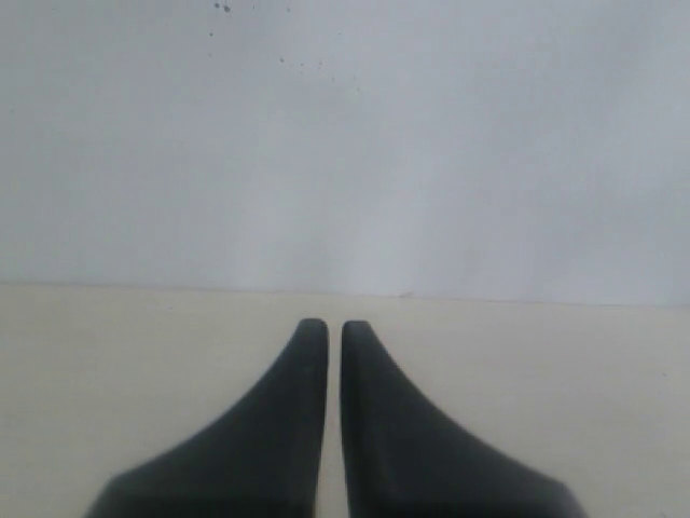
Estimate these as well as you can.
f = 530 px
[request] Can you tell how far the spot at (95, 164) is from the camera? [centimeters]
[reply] Approx. 52.1 centimeters
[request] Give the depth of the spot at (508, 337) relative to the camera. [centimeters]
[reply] Approx. 67.4 centimeters
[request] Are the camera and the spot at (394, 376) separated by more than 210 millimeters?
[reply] No
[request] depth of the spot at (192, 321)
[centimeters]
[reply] Approx. 57.2 centimeters
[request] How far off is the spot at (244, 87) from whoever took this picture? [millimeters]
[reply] Approx. 517 millimeters
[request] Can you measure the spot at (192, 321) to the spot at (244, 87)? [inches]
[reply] Approx. 9.8 inches
